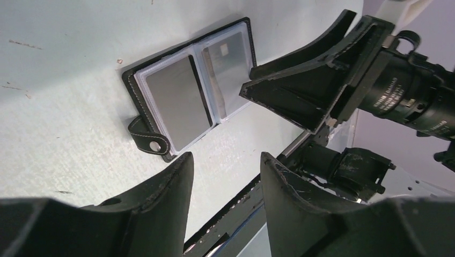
Relative to the gripper, the card holder near column 184, row 85 is on the left.
The range from the camera to the card holder near column 184, row 85 is 22 cm.
